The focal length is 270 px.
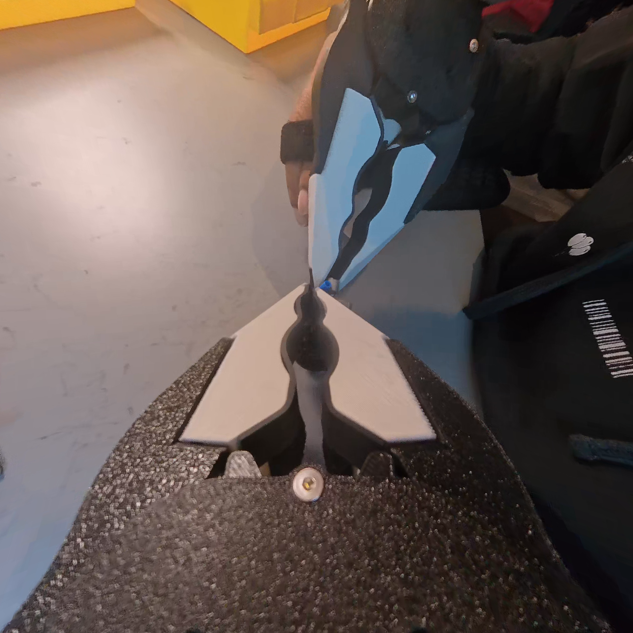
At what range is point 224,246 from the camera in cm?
19.1

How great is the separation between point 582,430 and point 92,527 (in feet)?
0.68

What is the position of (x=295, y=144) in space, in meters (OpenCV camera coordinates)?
(-0.013, -0.102, 0.157)

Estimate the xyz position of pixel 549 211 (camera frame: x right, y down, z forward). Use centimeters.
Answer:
(30.2, -13.6, 34.5)

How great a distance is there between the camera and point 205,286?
0.575ft

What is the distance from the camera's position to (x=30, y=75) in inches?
7.78

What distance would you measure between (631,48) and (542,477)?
0.32 metres

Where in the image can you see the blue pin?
[326,284]

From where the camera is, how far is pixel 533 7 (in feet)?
2.24

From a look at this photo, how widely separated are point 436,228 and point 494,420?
0.18 m

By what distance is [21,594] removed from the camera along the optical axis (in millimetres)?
104

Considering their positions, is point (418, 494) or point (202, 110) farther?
point (202, 110)

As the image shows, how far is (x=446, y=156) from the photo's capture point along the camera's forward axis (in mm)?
156

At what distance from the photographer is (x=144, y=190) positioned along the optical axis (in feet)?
0.62

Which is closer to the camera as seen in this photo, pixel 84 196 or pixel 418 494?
pixel 418 494

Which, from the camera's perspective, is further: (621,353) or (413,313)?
(413,313)

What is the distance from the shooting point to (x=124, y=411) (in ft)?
0.45

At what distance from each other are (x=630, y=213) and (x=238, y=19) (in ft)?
1.22
